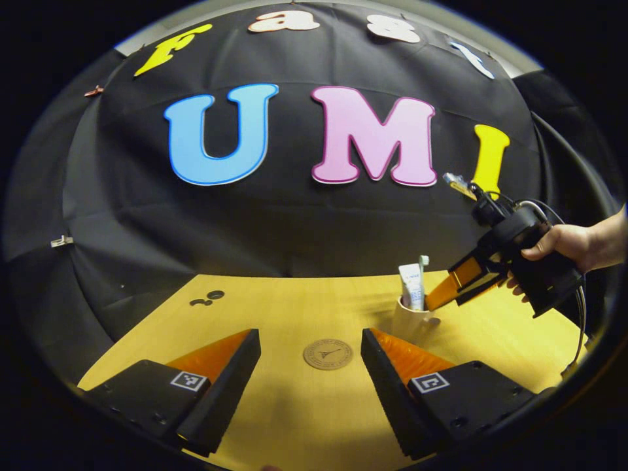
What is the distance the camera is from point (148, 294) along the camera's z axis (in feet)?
1.715

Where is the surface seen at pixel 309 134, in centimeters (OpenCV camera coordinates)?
(-1.2, -29.8, 48.7)

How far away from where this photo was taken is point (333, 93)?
1.438 ft

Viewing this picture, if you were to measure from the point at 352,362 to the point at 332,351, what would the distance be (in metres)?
0.045

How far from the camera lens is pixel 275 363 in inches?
11.63

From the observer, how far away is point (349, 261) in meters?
0.647

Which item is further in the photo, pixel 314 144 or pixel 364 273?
pixel 364 273

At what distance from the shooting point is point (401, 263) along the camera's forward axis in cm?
65.6

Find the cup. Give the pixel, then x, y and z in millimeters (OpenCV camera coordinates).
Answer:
(412, 322), at (170, 168, 304)

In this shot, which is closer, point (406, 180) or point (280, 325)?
point (280, 325)

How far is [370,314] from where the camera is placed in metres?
0.453

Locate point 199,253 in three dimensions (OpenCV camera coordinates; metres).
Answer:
(-0.368, 0.063, 0.600)

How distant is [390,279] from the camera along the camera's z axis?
2.102 ft

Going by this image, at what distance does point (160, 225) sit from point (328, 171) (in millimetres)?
536

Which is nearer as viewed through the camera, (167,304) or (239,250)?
(167,304)

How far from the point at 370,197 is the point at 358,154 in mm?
139

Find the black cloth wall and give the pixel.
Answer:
(288,222)

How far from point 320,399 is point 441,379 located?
0.256 metres

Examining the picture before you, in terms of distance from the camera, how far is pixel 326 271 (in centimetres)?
65.9

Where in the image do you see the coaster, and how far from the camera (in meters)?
[328, 354], 0.322 meters
